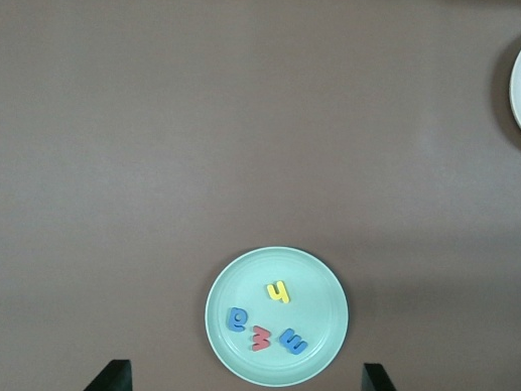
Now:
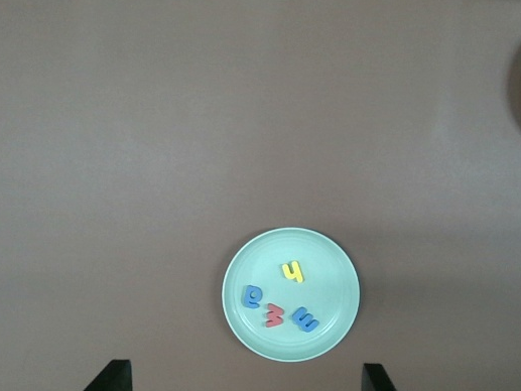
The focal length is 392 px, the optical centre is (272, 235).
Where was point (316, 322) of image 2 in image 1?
[305, 344]
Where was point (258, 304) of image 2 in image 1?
[244, 327]
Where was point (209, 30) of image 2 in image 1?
[183, 48]
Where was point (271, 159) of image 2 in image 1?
[252, 177]
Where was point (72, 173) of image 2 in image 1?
[46, 198]
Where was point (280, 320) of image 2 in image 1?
[267, 343]
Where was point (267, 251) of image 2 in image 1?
[251, 271]
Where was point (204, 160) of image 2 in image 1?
[182, 180]
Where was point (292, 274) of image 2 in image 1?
[278, 295]
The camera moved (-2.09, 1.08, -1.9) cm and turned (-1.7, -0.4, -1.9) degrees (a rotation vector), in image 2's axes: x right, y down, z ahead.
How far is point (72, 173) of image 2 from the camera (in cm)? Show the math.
Same point in image 1: (46, 198)
Lens distortion: small
With the camera's turn undone = (46, 198) rotated by (1.7, 0.4, 1.9) degrees = (50, 179)
Shift in x = 50 − 72 = -22 px
Pixels from centre = 50 − 272 = -222 px
Depth = (focal length × move right − pixels from centre × move ahead) / shift = (392 × (-2.09) − (-222) × (-1.9)) / (-22) = (-819.28 − 421.8) / (-22) = -1241.08 / (-22) = 56.4 cm
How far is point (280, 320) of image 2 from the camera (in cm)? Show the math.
Same point in image 1: (267, 343)
Lens distortion: small
With the camera's turn undone = (267, 343) rotated by (1.7, 0.4, 1.9) degrees = (266, 330)
Shift in x = 266 − 280 = -14 px
Pixels from centre = 266 − 272 = -6 px
Depth = (focal length × move right − pixels from centre × move ahead) / shift = (392 × (-2.09) − (-6) × (-1.9)) / (-14) = (-819.28 − 11.4) / (-14) = -830.68 / (-14) = 59.3 cm
